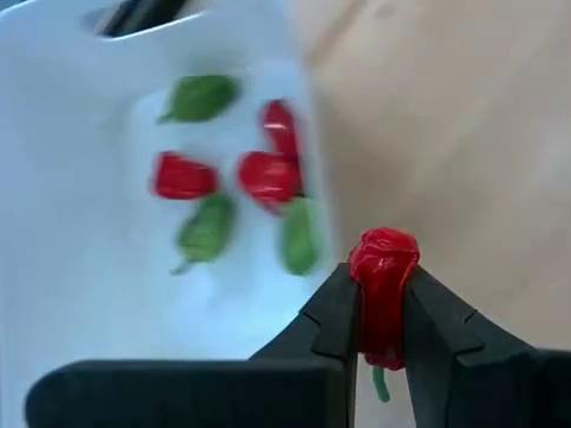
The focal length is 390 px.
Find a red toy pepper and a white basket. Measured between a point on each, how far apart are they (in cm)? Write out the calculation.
Red toy pepper: pixel (186, 177), depth ~ 20.7 cm
White basket: pixel (69, 87), depth ~ 19.0 cm
Gap in the image plane ~ 6.8 cm
Depth gap = 20.7 - 19.0 = 1.7 cm
Distance = sqrt(gap in the image plane**2 + depth gap**2) = sqrt(6.8**2 + 1.7**2) = 7.0 cm
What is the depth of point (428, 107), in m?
0.207
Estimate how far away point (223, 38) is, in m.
0.198
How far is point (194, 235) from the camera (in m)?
0.197
